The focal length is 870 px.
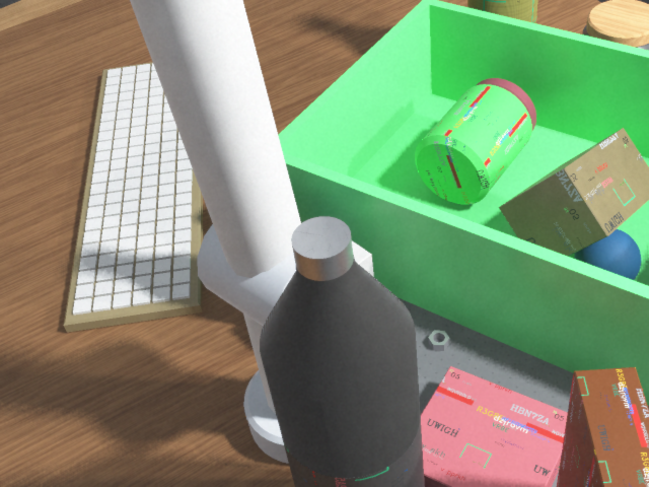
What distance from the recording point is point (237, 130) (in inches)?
18.77

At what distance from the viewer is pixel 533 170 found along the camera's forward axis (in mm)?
908

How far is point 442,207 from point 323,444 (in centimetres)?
43.9

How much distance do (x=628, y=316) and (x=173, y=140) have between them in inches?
21.95

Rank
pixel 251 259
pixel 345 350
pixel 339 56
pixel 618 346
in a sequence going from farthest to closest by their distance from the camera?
1. pixel 339 56
2. pixel 618 346
3. pixel 251 259
4. pixel 345 350

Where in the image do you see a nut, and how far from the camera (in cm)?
[438,345], 75.5 cm

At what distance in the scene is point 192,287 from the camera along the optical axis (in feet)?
2.725

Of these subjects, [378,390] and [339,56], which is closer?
[378,390]

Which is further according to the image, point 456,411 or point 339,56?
point 339,56

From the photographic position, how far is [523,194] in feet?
2.347

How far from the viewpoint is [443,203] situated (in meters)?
0.888

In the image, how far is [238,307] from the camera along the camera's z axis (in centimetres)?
59.5

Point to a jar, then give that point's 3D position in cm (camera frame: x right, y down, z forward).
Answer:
(476, 141), at (14.5, -9.7, 82.9)

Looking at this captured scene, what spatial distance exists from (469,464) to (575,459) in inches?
5.00

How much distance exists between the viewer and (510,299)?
0.715 meters

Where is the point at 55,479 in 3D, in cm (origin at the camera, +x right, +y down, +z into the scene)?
(-22.1, 19.3, 71.3)

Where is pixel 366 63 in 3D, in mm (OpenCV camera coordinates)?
(42, -181, 874)

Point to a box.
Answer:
(489, 435)

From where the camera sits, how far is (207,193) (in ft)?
1.700

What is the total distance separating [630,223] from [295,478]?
1.497 feet
